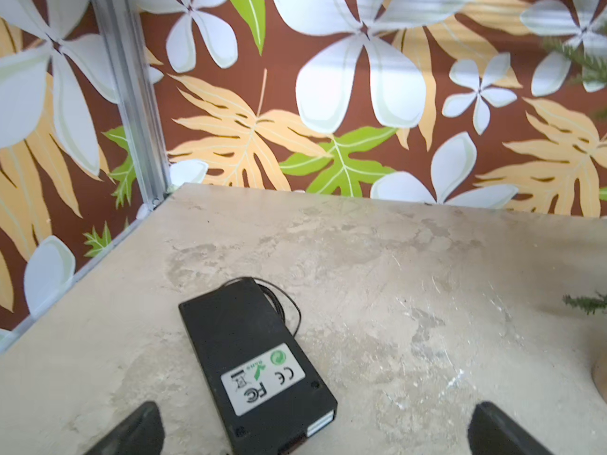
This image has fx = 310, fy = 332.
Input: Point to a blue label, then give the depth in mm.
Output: Not in this picture.
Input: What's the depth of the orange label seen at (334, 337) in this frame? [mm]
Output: No orange label in view.
